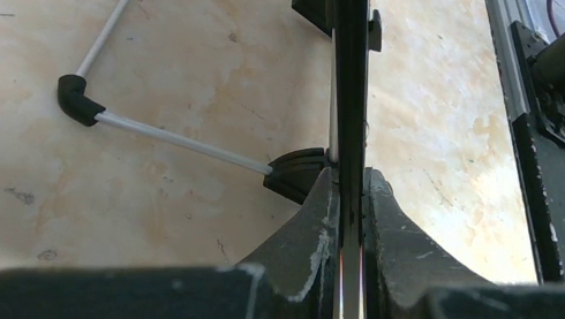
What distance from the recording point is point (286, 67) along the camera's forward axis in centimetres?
32.5

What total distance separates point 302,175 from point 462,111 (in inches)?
8.58

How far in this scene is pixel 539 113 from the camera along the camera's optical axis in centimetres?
46.6

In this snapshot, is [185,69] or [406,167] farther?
[406,167]

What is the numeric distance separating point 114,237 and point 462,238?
0.217 meters

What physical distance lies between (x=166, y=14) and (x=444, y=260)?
254mm

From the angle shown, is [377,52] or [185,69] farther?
[377,52]

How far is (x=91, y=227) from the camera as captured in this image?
0.699ft

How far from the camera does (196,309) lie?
35mm

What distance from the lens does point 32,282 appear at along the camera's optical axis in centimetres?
3.8

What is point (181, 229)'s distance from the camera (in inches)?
9.11

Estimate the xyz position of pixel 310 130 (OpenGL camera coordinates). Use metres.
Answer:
(0.018, 0.018, -0.306)

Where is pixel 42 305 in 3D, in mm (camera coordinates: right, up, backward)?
(-16, -10, -37)

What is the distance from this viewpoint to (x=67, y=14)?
0.260 metres

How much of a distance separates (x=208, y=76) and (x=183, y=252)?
0.347 ft

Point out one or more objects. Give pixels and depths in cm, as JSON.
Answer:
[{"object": "board", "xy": [352, 13], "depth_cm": 8.3}]

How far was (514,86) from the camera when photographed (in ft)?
1.604
